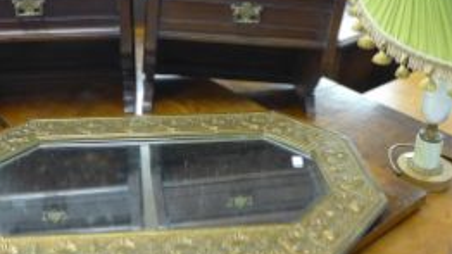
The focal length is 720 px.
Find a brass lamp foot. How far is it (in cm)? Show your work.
Position in the image: (425, 177)
Endpoints: (397, 165), (451, 180)
Size in pixels = √((451 - 397)² + (180 - 165)²) = 56 px
True size ≈ 10.2 cm
Distance from the camera = focal length × true size / size in pixels = 720 × 10.2 / 56 = 131.1 cm
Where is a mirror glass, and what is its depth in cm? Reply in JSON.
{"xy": [149, 185], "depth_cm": 123.0}
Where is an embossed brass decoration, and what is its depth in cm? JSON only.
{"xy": [144, 244], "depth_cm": 108.9}
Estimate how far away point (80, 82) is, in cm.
163.0
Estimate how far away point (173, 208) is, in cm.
117.7
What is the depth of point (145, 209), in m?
1.167
